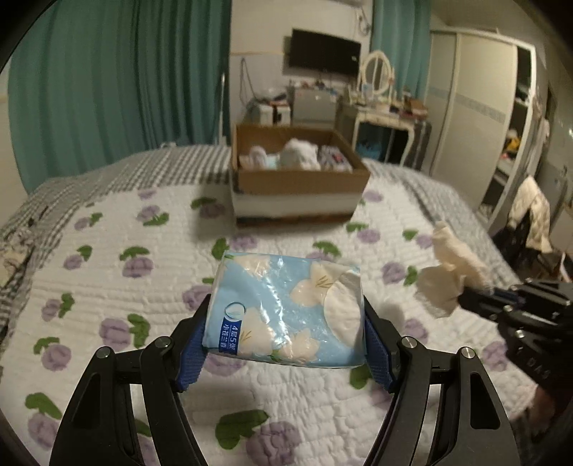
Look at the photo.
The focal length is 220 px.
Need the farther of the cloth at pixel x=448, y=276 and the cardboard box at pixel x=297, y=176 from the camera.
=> The cardboard box.
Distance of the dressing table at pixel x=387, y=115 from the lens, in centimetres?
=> 169.1 centimetres.
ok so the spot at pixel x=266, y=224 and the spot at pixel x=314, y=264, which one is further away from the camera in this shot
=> The spot at pixel x=266, y=224.
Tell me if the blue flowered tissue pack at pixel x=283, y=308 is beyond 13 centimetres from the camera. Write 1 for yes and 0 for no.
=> 0
